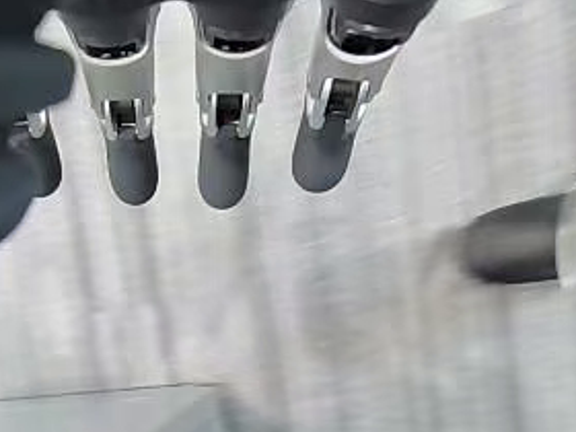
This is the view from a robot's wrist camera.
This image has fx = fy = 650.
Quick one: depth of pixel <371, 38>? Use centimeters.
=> about 13.7 centimeters
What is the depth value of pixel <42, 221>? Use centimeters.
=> about 68.4 centimeters
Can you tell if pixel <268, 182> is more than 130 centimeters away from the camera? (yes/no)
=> no
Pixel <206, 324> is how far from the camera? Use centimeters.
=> about 64.1 centimeters
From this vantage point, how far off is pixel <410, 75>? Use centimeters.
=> about 61.4 centimeters
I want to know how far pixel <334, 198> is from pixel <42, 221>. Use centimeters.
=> about 31.0 centimeters
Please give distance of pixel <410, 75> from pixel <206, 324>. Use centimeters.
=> about 28.1 centimeters
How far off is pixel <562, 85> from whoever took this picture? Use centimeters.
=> about 59.1 centimeters
